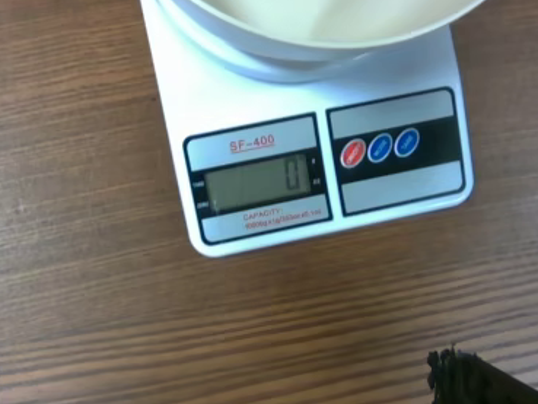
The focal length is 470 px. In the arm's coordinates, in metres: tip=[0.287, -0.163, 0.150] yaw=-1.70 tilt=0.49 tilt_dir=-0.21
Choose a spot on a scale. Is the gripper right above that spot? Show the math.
Scale: pixel (330, 153)
Going straight down, the gripper lands at: (209, 279)
Error right in the image ≈ 0.060 m
Error up in the image ≈ 0.065 m
Image right, in the arm's axes = (cos(yaw), sin(yaw)) = (cos(-1.70), sin(-1.70)) = (-0.129, -0.992)
Image up, in the arm's axes = (-sin(yaw), cos(yaw)) = (0.992, -0.129)
Move = error right × image right + error up × image up = 0.060 × (-0.129, -0.992) + 0.065 × (0.992, -0.129) = (0.057, -0.068) m
Goal = tip + move = (0.287, -0.163) + (0.057, -0.068) = (0.344, -0.231) m
Distance to move = √(0.057² + (-0.068)²) = 0.089 m
Lined up (within 0.02 m)? 0.089 ≥ 0.02, so no
